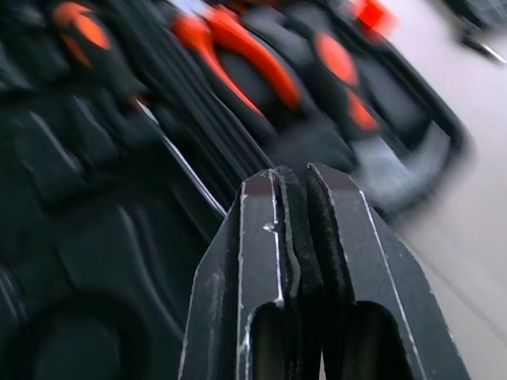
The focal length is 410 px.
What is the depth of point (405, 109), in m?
0.268
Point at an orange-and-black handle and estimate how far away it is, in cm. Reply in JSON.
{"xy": [90, 42], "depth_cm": 24.1}
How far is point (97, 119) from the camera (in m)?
0.223
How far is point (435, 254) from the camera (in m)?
0.245
